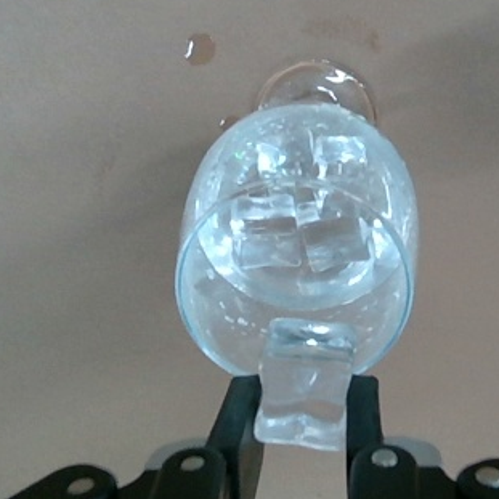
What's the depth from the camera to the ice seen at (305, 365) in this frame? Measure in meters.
Approx. 0.157 m

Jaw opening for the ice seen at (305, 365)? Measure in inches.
Approx. 0.9 in

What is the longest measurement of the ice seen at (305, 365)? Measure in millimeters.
Approx. 31 mm

